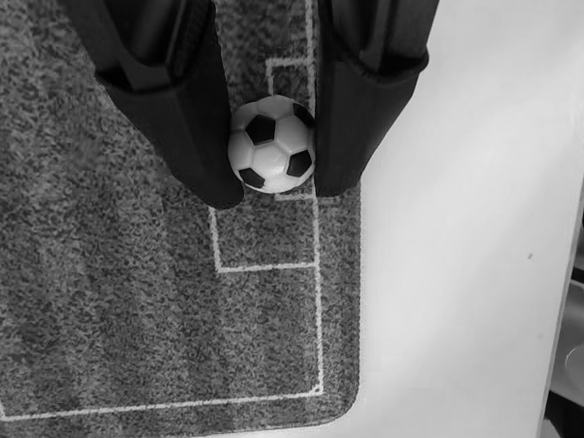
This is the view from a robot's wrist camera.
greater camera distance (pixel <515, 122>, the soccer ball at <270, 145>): pixel <515, 122>
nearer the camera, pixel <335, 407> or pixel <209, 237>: pixel <209, 237>
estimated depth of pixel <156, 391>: 127 millimetres
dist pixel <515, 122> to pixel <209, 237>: 98 millimetres
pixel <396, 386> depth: 141 millimetres
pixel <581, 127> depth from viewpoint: 114 millimetres
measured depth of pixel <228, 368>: 126 millimetres
